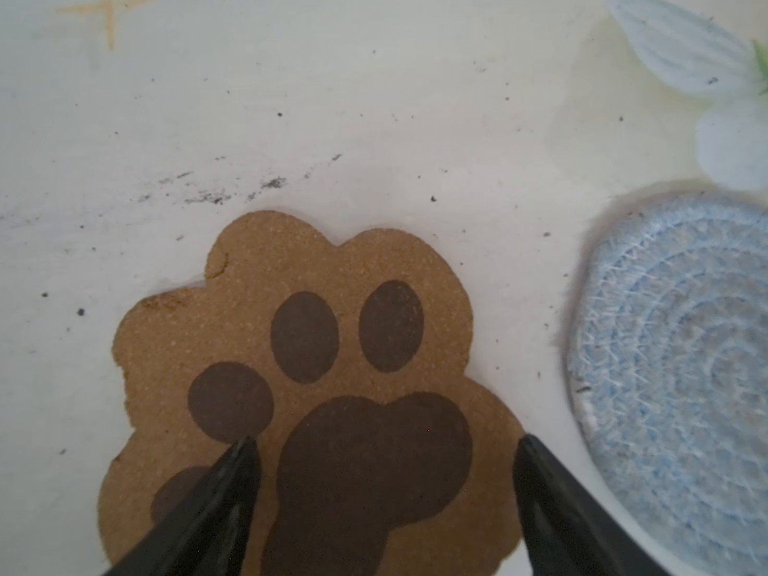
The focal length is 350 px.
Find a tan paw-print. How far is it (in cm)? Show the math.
Pixel: (312, 337)
Edges: (126, 394), (502, 404)
Apparent span = √((502 − 126)² + (404 − 394)²) = 376 px
Actual span ≈ 10.8 cm
Distance = focal length × actual span ÷ apparent span = 350 × 10.8 ÷ 376 = 10.1 cm
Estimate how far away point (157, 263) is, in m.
0.11
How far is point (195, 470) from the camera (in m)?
0.10
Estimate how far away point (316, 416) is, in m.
0.10
